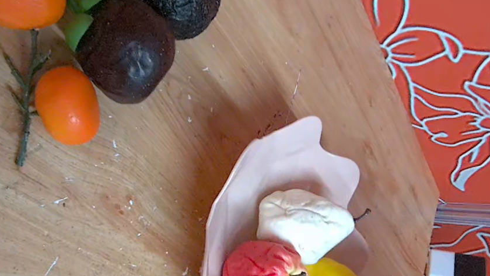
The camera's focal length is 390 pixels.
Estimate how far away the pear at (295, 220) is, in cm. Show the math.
True size ≈ 8.1 cm
Edges: (261, 201), (338, 244)
Size in pixels = √((338 − 261)² + (244 − 201)²) = 88 px
Distance from the camera = focal length × true size / size in pixels = 390 × 8.1 / 88 = 35.9 cm
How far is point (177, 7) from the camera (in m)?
0.261
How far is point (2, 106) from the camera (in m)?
0.228
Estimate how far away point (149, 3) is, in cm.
25.8
